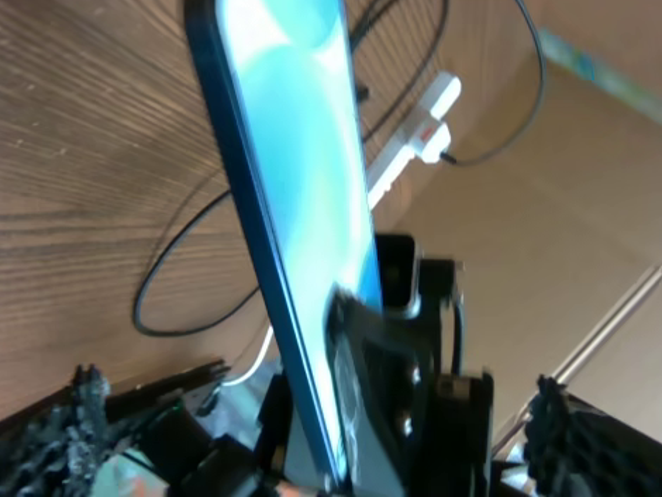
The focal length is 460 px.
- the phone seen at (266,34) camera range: 9.4 cm
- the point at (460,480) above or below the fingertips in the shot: below
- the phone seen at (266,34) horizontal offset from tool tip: left 1.1 cm
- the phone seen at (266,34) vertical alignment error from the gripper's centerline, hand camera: up 7.0 cm
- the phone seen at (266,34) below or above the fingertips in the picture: above
